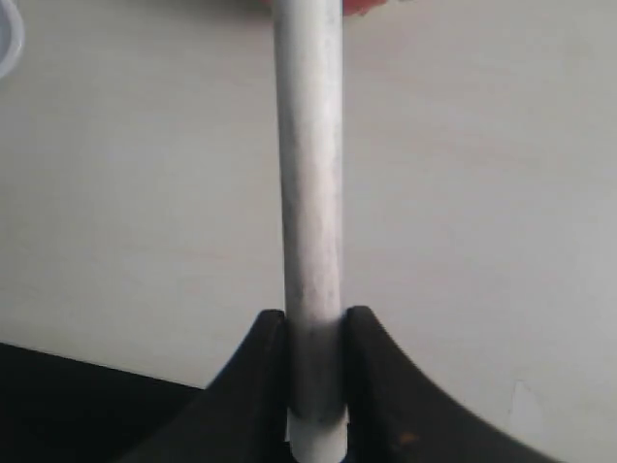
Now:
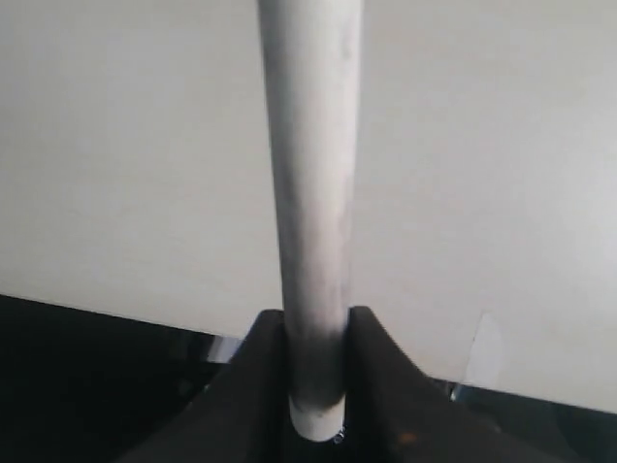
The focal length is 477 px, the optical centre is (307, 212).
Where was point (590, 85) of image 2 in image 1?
[583, 160]
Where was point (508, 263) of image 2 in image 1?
[532, 326]
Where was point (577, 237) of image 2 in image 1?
[596, 300]
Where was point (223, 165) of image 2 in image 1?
[263, 237]
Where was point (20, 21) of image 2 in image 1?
[110, 128]
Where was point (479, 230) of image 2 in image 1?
[499, 294]
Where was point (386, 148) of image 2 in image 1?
[405, 219]
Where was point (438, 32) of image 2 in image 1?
[441, 122]
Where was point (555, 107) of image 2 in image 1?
[554, 180]
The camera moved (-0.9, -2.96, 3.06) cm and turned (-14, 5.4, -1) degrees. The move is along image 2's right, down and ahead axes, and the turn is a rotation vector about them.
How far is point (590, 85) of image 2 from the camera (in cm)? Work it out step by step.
Match in image 1: (583, 160)
Lens distortion: small
Without the rotation = (583, 160) rotated by (14, -5.4, 1) degrees = (541, 47)
Disparity in x = 541 − 590 = -49 px
Pixels from centre = 541 − 307 = 234 px
Depth = (focal length × move right − pixels from centre × move ahead) / disparity = (477 × (-0.9) − 234 × 3.06) / (-49) = (-429.3 − 716.04) / (-49) = -1145.34 / (-49) = 23.4 cm
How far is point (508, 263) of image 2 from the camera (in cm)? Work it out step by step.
Match in image 1: (532, 326)
Lens distortion: small
Without the rotation = (532, 326) rotated by (14, -5.4, 1) degrees = (473, 209)
Disparity in y = 209 − 263 = -54 px
Pixels from centre = 209 − 212 = -3 px
Depth = (focal length × move down − pixels from centre × move ahead) / disparity = (477 × (-2.96) − (-3) × 3.06) / (-54) = (-1411.92 − (-9.18)) / (-54) = -1402.74 / (-54) = 26.0 cm
